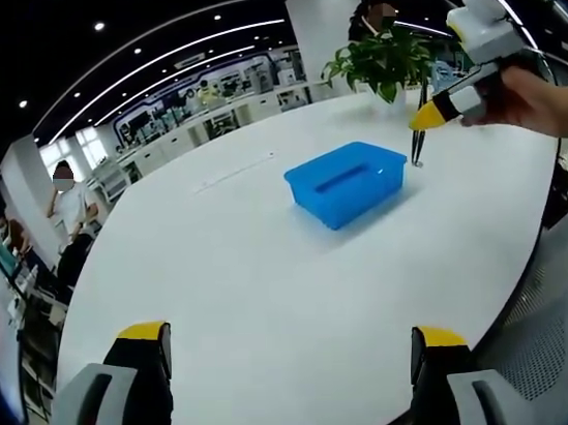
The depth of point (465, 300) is 15.1 centimetres.
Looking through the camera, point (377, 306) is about 18.8 centimetres away.
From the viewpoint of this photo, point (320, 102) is 105.4 centimetres away.
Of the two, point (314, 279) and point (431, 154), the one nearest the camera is point (314, 279).
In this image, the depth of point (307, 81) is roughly 300.8 centimetres.
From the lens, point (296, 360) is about 16.8 centimetres away.
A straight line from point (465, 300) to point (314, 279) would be 17.3 centimetres long.
